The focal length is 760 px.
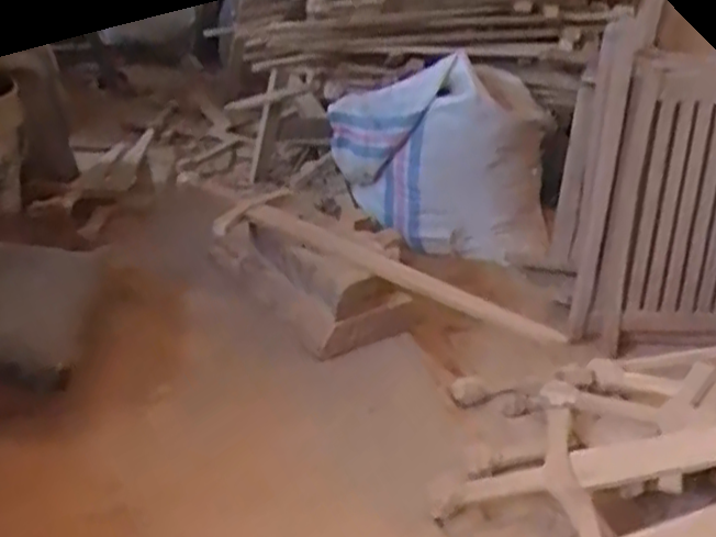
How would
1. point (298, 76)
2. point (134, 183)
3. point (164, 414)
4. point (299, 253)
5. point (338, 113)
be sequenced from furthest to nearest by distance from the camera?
point (134, 183)
point (298, 76)
point (338, 113)
point (299, 253)
point (164, 414)

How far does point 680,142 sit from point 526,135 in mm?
405

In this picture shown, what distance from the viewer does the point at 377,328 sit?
4.963 feet

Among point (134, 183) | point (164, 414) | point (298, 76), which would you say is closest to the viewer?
point (164, 414)

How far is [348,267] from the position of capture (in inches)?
55.94

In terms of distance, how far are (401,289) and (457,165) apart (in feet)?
1.542

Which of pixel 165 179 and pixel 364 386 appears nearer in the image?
pixel 364 386

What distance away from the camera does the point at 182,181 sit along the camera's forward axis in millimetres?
1547

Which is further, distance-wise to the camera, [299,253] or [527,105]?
[527,105]

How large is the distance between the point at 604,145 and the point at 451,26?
23.25 inches

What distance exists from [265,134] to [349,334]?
864mm

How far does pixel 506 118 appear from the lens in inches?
70.31

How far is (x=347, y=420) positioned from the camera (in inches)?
56.43

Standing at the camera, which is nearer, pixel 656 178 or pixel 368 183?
pixel 656 178

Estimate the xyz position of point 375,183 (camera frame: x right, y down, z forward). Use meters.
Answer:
(0.043, -0.212, 1.906)

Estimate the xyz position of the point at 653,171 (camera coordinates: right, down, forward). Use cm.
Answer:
(60.3, -19.7, 155.0)

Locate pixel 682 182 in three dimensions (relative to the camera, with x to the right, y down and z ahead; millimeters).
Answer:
(666, -176, 1563)

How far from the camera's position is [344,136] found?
1.788 meters

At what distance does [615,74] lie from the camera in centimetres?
150.5

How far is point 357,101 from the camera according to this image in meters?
1.732

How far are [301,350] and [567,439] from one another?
51.9 cm

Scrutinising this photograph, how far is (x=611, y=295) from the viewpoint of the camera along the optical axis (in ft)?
5.348

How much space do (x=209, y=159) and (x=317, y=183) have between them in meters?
0.311
